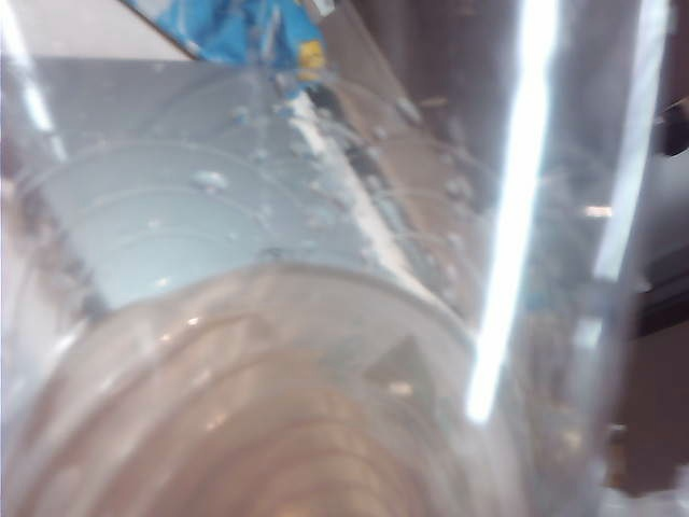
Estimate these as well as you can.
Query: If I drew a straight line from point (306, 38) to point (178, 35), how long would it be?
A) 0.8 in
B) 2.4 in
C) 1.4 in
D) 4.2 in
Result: D) 4.2 in
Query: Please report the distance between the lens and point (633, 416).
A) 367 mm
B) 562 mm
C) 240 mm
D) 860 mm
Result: B) 562 mm
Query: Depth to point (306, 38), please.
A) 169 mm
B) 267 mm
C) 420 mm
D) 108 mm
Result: C) 420 mm
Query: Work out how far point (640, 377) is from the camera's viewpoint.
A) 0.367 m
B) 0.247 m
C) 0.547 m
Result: C) 0.547 m
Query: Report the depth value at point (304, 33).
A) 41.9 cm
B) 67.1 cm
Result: A) 41.9 cm
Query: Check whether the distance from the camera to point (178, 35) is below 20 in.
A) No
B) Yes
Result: B) Yes
